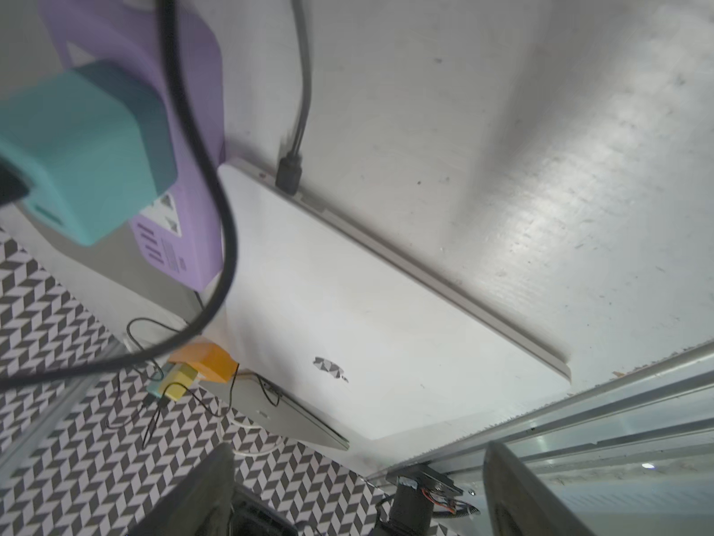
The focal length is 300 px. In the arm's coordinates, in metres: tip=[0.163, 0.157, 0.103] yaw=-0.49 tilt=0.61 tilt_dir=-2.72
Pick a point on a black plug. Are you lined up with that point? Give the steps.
Black plug: at (290, 174)
Going straight down, the gripper lands at: (408, 243)
Error right in the picture ≈ -0.058 m
Error up in the picture ≈ 0.022 m
Picture right, in the arm's axes = (cos(yaw), sin(yaw)) = (cos(-0.49), sin(-0.49)) = (0.882, -0.471)
Picture up, in the arm's axes = (-sin(yaw), cos(yaw)) = (0.471, 0.882)
Move = error right × picture right + error up × picture up = -0.058 × (0.882, -0.471) + 0.022 × (0.471, 0.882) = (-0.041, 0.047) m
New position = tip + move = (0.163, 0.157) + (-0.041, 0.047) = (0.122, 0.204) m
Length of the move = √((-0.041)² + 0.047²) = 0.062 m
Lined up (within 0.02 m)? 0.062 ≥ 0.02, so no
